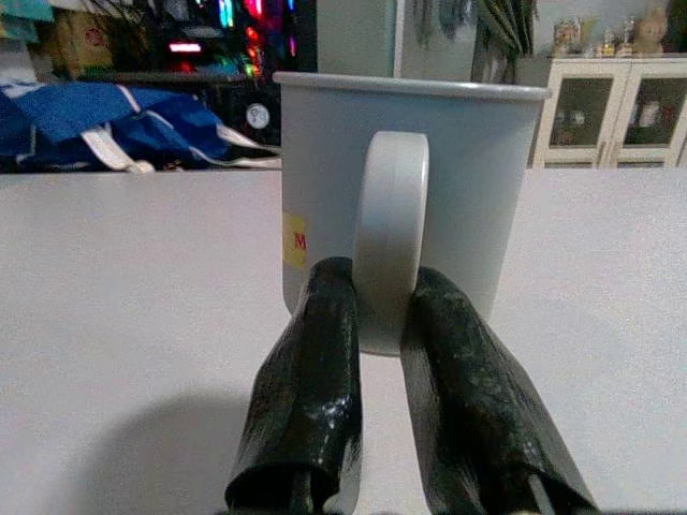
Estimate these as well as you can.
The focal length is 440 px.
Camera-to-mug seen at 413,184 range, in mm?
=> 84 millimetres.
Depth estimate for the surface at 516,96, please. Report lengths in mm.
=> 106 millimetres.
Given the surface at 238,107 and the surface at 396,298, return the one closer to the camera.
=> The surface at 396,298.
